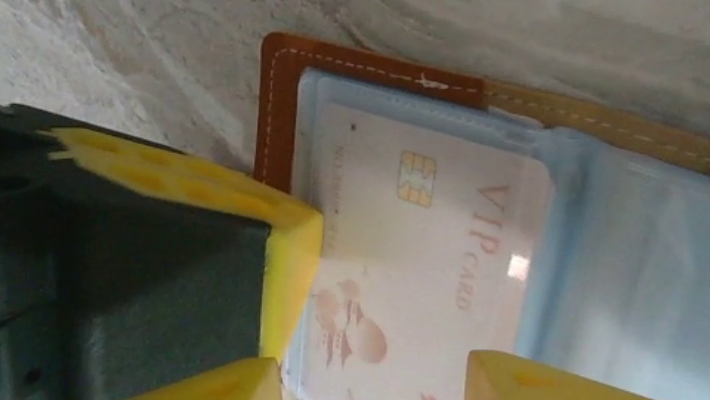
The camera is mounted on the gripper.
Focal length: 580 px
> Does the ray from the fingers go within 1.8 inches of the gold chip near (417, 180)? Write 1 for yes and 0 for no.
1
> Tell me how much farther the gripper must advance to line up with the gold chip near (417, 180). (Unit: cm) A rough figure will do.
4 centimeters from the fingertips.
